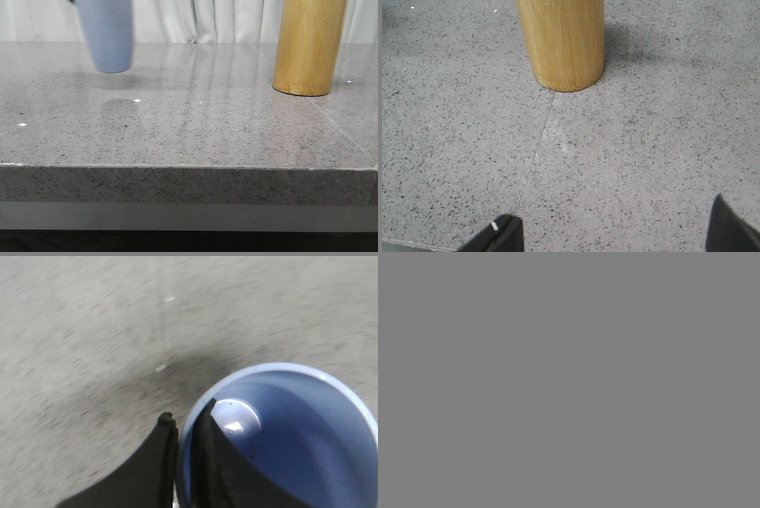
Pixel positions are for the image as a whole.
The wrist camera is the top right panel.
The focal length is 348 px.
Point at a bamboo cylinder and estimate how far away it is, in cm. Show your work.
Location: (564, 32)
Endpoints: (524, 35), (604, 34)
Size in the image = sqrt((604 - 524)^2 + (35 - 34)^2) = 80 px
Real size ≈ 7.6 cm
Depth = focal length * real size / size in the image = 348 * 7.6 / 80 = 33.1 cm
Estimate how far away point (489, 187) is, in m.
0.308
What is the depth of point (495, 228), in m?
0.100
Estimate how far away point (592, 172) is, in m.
0.314
